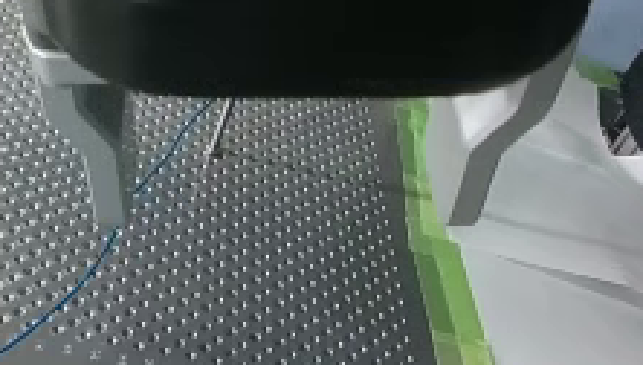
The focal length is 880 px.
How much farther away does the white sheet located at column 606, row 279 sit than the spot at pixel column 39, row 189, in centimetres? Around 19.6 cm, I think.
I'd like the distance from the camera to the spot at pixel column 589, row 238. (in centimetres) It's about 96.0 cm away.
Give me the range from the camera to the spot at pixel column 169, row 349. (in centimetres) Looks like 64.4 cm.
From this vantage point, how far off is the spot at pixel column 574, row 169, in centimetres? Estimated at 107.4 cm.
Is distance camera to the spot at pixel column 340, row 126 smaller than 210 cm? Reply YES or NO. YES
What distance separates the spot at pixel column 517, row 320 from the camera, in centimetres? Depth: 81.0 cm.
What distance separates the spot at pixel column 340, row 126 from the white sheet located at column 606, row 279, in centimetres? Somewhere around 30.3 cm.
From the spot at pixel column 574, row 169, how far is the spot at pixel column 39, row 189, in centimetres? They're about 63.9 cm apart.
